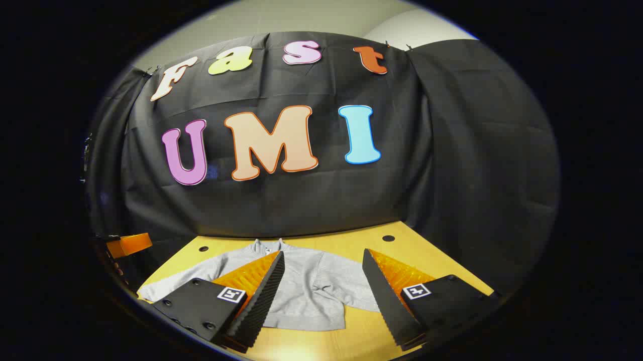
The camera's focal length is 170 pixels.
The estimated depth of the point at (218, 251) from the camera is 55 cm.
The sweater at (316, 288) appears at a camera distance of 36 cm.
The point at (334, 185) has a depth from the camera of 68 cm.
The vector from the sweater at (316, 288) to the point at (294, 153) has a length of 56 cm.
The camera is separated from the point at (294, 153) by 64 cm.
